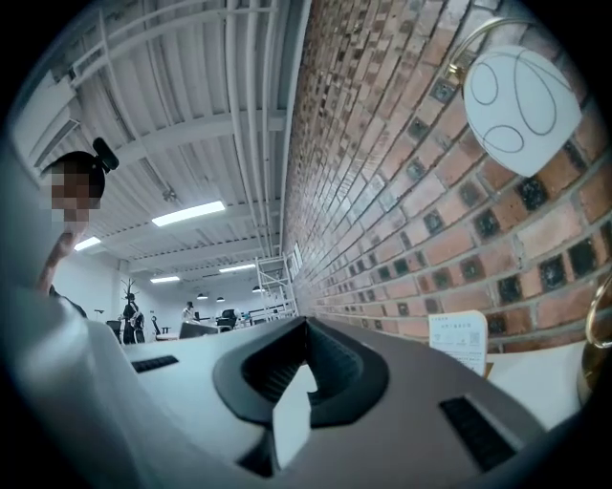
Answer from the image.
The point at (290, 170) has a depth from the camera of five feet.
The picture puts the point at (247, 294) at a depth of fourteen feet.
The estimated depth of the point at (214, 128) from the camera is four feet.
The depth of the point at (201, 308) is twelve feet.
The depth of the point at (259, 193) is six feet.
